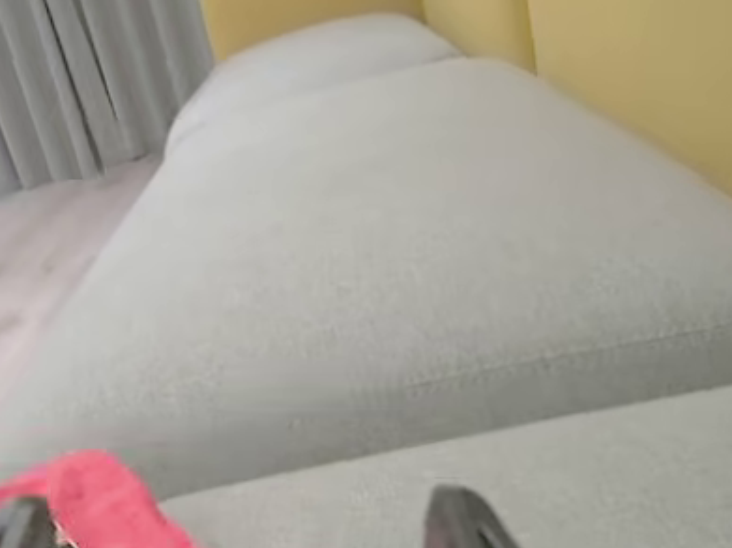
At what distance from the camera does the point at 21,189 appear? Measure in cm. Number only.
362.0

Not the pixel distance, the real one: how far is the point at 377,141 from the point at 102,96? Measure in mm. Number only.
2804

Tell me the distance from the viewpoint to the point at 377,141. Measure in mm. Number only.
994

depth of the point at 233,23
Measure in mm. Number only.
2735

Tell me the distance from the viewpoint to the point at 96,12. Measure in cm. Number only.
347.7

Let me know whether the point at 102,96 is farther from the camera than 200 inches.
no

